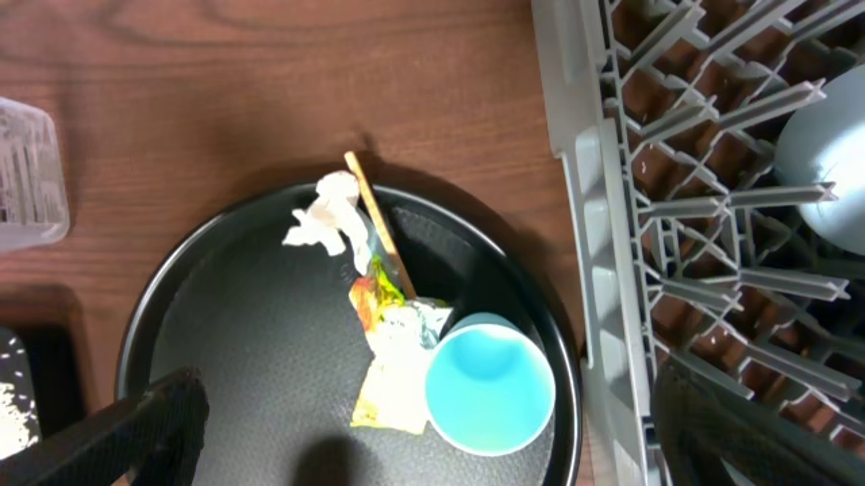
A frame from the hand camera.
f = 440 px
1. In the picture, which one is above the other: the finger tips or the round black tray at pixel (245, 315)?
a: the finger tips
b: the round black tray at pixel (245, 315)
b
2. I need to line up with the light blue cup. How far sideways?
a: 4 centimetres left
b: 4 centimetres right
b
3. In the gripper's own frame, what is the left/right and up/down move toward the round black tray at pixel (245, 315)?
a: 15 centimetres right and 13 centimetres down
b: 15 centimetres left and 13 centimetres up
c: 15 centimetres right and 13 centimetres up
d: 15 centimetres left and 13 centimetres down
d
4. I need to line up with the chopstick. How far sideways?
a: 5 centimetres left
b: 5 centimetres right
a
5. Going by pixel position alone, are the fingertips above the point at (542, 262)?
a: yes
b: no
b
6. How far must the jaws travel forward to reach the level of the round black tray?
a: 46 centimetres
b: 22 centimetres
b
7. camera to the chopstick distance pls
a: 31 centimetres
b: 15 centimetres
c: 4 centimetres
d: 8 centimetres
a
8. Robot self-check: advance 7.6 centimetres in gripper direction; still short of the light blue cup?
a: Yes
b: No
a
